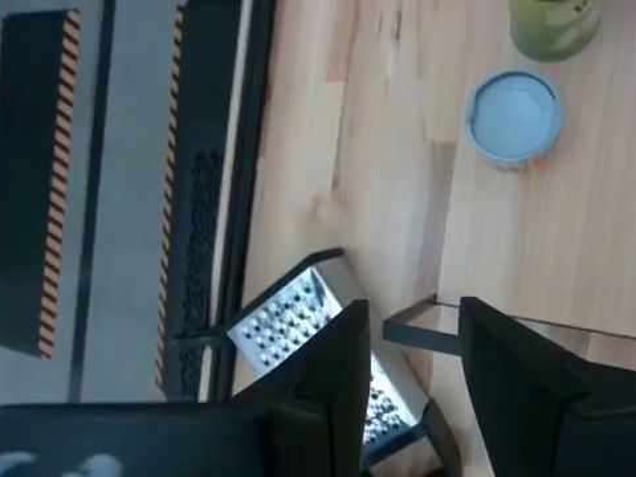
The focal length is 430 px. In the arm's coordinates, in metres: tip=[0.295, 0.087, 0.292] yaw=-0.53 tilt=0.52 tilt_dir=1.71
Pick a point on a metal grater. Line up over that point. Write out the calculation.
Metal grater: pixel (282, 325)
Going straight down, the gripper lands at: (494, 281)
Gap right in the picture ≈ -0.186 m
Gap up in the picture ≈ -0.041 m
Picture right, in the arm's axes = (cos(yaw), sin(yaw)) = (cos(-0.53), sin(-0.53)) = (0.863, -0.506)
Picture up, in the arm's axes = (-sin(yaw), cos(yaw)) = (0.506, 0.863)
Move = gap right × picture right + gap up × picture up = -0.186 × (0.863, -0.506) + (-0.041) × (0.506, 0.863) = (-0.181, 0.059) m
Target = tip + move = (0.295, 0.087) + (-0.181, 0.059) = (0.114, 0.146) m
Distance to move = √((-0.181)² + 0.059²) = 0.190 m
Already lined up (within 0.02 m)? 0.190 ≥ 0.02, so no
